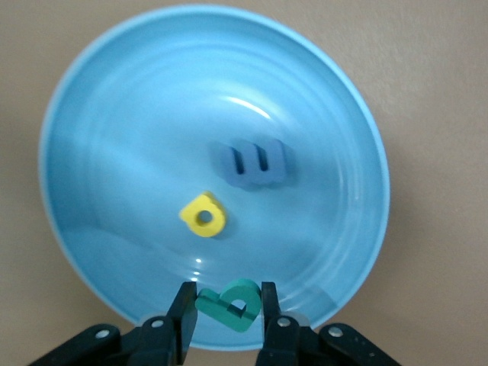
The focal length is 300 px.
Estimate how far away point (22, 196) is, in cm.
21.4
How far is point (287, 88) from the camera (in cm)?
15.7
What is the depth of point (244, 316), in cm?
14.5
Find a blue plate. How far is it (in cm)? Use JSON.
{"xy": [181, 83], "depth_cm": 16.7}
